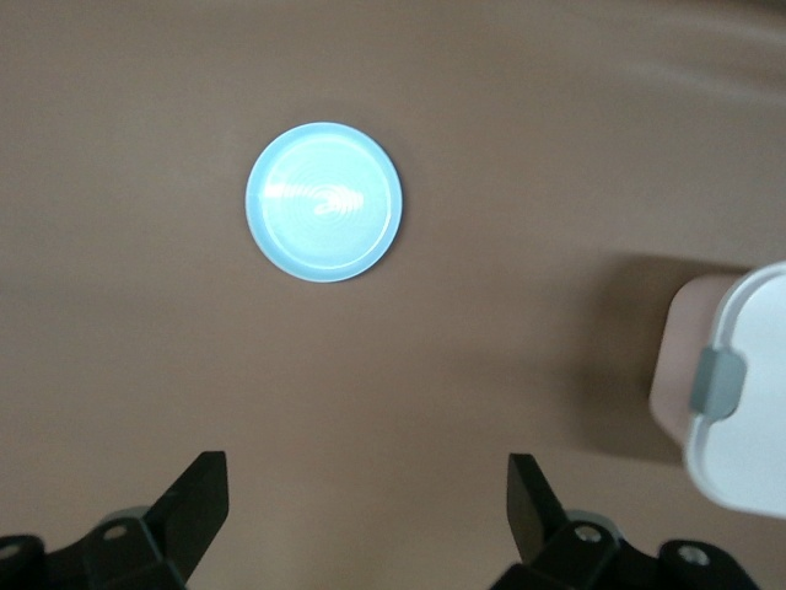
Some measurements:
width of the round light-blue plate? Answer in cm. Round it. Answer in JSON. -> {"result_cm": 19}
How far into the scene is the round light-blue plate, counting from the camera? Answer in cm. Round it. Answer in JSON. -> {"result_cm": 57}
